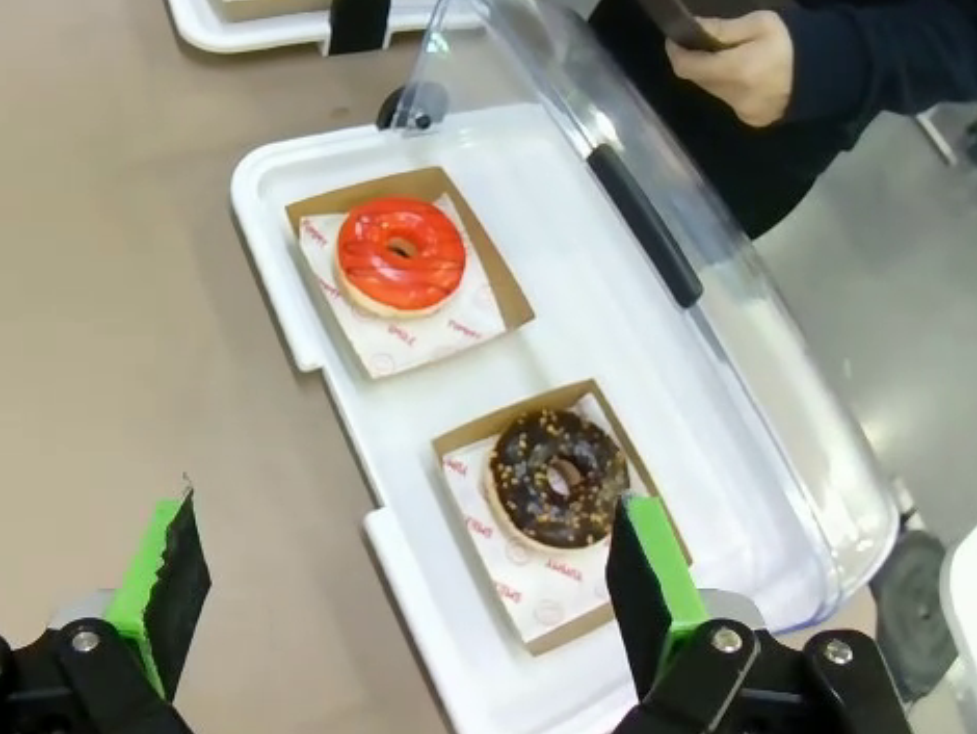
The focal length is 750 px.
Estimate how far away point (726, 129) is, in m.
0.72
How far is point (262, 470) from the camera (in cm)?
45.0
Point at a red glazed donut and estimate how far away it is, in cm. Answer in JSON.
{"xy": [400, 248], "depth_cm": 51.2}
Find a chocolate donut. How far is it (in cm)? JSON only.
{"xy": [558, 475], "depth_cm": 45.3}
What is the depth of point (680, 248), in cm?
34.2
